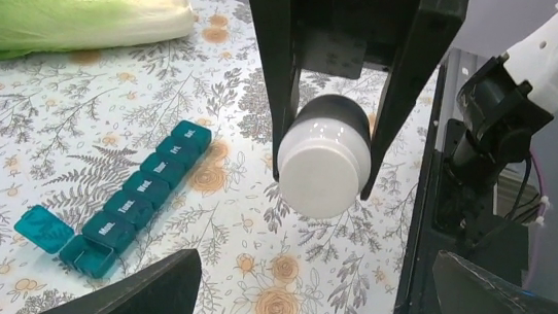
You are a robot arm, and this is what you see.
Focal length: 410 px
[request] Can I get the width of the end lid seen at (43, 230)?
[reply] 2.8 centimetres
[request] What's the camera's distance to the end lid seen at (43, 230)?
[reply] 34.2 centimetres
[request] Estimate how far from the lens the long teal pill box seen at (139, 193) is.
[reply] 39.6 centimetres
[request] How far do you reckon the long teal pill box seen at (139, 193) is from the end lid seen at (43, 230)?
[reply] 8.7 centimetres
